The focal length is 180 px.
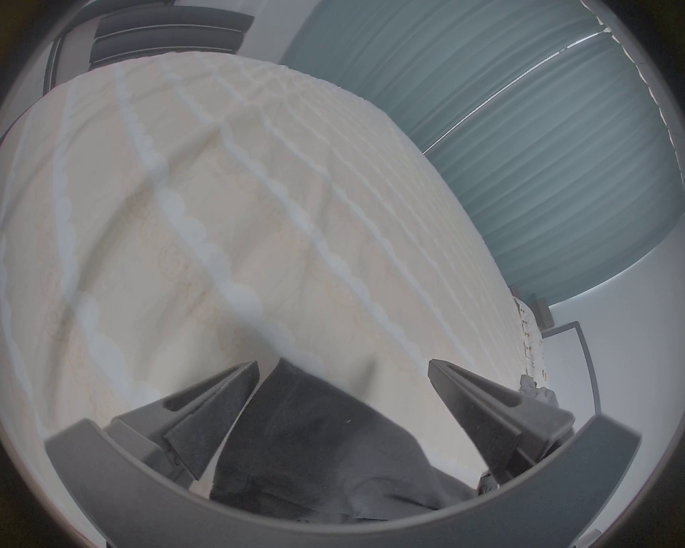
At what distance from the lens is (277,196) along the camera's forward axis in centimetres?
14.3

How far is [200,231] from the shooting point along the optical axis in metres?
0.10

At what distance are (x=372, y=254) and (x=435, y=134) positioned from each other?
1.45m

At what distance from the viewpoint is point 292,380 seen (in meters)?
0.10

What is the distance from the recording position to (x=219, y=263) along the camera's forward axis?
0.10 m

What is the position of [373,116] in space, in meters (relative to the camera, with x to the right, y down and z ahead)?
(0.118, -0.598, 0.564)

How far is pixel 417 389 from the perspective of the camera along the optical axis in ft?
0.50

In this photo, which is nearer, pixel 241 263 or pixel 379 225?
pixel 241 263

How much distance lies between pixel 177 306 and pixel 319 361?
0.09 meters

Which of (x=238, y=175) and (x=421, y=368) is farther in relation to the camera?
(x=421, y=368)

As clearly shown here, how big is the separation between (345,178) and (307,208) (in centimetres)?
9.5

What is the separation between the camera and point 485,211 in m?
1.14

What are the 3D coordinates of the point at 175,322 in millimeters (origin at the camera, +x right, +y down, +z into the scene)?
(-86, 25, 74)

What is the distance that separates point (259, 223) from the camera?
0.411ft

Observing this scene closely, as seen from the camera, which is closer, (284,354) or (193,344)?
(193,344)

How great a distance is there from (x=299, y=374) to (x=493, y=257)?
175.8cm

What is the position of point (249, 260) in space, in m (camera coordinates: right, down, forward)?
(-0.059, -0.009, 0.112)

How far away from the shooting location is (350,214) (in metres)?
0.19

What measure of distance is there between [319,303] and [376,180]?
0.23 metres

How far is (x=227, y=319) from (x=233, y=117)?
8.23 inches

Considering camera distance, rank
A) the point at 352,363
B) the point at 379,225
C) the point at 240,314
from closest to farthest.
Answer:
1. the point at 240,314
2. the point at 352,363
3. the point at 379,225

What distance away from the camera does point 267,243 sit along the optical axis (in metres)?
0.12

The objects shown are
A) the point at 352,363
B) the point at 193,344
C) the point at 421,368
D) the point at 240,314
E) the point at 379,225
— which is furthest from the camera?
the point at 379,225
